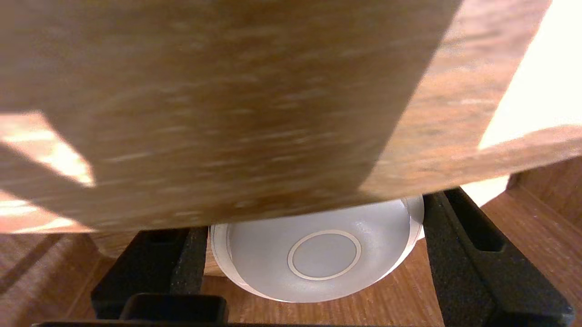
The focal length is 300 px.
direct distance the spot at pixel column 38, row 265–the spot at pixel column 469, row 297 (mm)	165
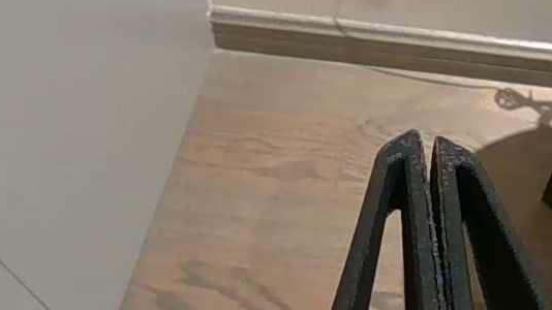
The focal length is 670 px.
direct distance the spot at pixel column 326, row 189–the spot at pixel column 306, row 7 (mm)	303
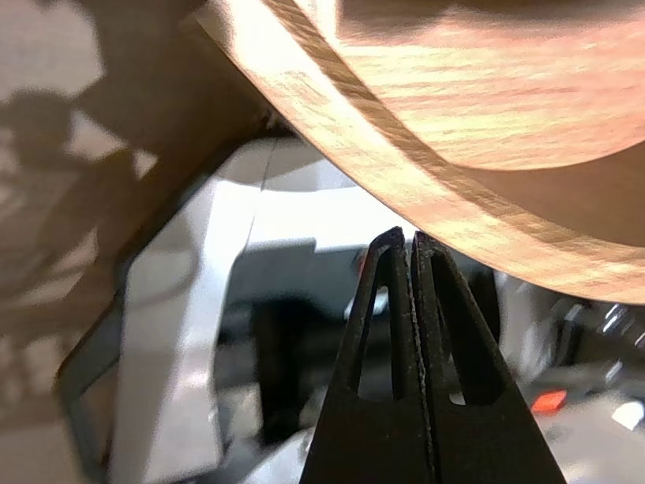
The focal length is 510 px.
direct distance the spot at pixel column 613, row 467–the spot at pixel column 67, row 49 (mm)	669
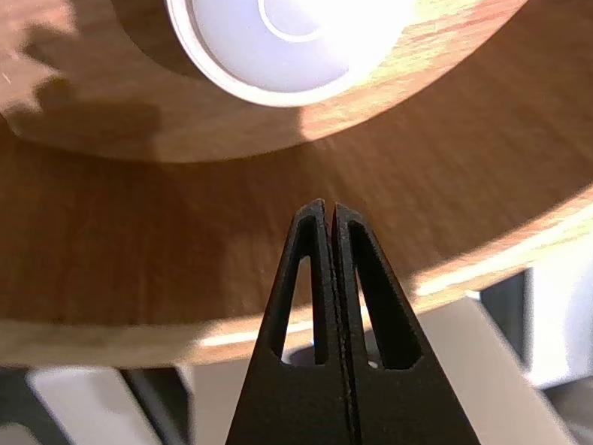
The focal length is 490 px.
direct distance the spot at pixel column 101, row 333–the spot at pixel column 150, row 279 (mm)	28
